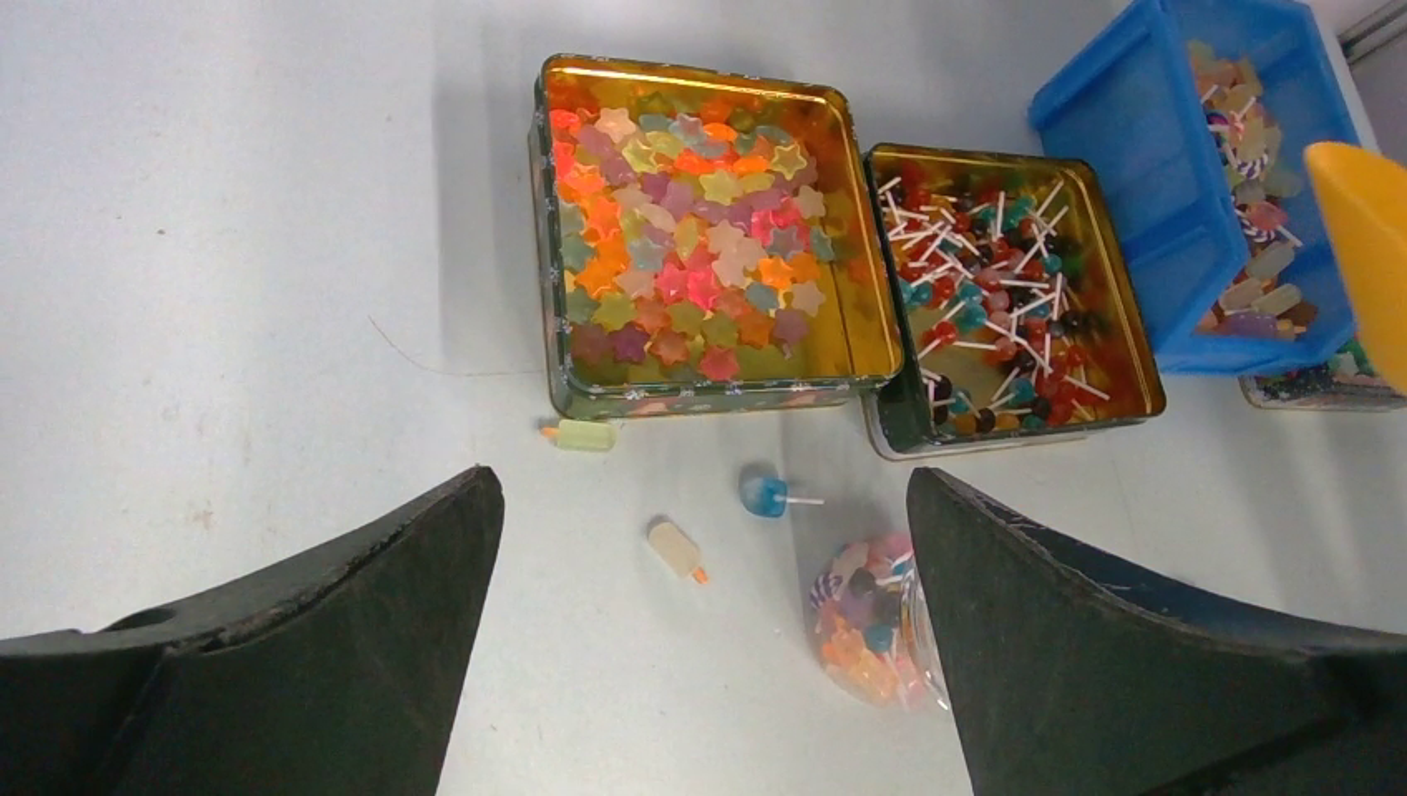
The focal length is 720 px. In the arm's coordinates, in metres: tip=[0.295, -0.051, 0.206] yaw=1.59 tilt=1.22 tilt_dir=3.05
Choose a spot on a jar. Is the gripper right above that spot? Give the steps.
Jar: at (866, 617)
Where the gripper would land: (568, 568)
Gap right in the image ≈ 0.138 m
Gap up in the image ≈ -0.022 m
Image right, in the arm's axes = (cos(yaw), sin(yaw)) = (cos(1.59), sin(1.59)) = (-0.019, 1.000)
Image up, in the arm's axes = (-sin(yaw), cos(yaw)) = (-1.000, -0.019)
Move = gap right * image right + gap up * image up = 0.138 * (-0.019, 1.000) + (-0.022) * (-1.000, -0.019) = (0.019, 0.138) m
New position = tip + move = (0.295, -0.051) + (0.019, 0.138) = (0.314, 0.087) m
Distance to move = sqrt(0.019^2 + 0.138^2) = 0.139 m
Lined up (within 0.02 m)? 0.139 >= 0.02, so no
